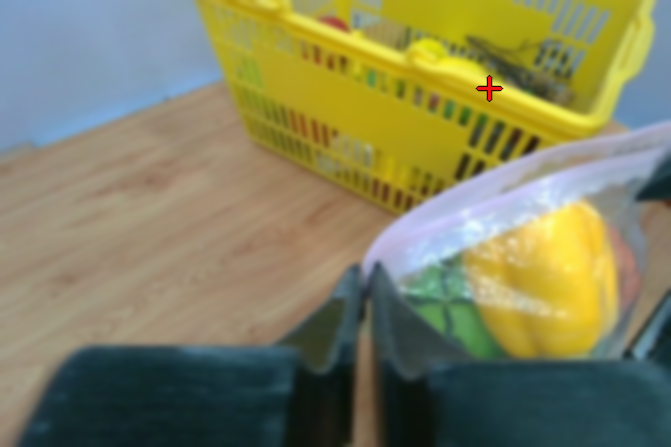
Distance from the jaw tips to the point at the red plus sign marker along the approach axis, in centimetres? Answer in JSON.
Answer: {"answer_cm": 19.3}
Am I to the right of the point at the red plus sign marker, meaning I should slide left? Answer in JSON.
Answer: {"answer": false}
